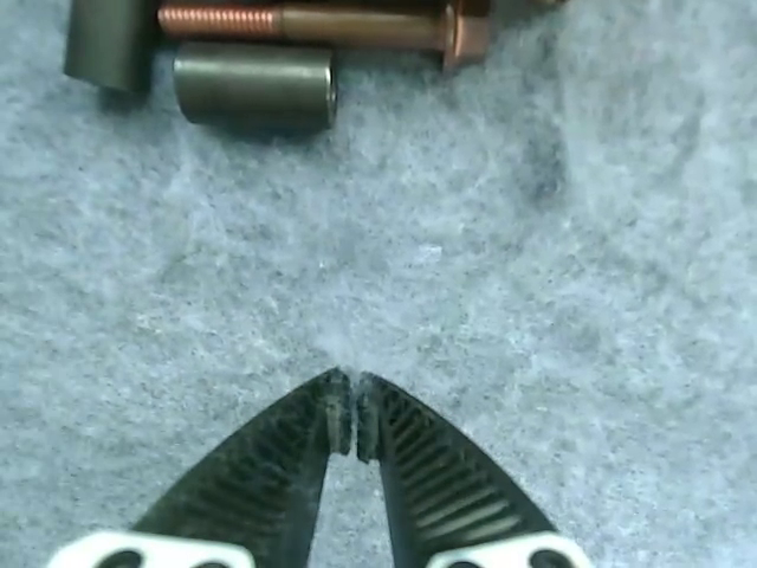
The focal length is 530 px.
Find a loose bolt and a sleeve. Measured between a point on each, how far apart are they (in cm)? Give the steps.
Loose bolt: at (321, 20), depth ~ 11.9 cm
Sleeve: at (253, 83), depth ~ 11.8 cm
Offset across the image ~ 2.0 cm
Depth offset = 11.9 - 11.8 = 0.1 cm
Straight-line distance = sqrt(offset across the image**2 + depth offset**2) = sqrt(2.0**2 + 0.1**2) = 2.0 cm
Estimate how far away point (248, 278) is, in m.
0.142
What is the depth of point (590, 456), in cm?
15.1
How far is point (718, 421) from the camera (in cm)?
14.5
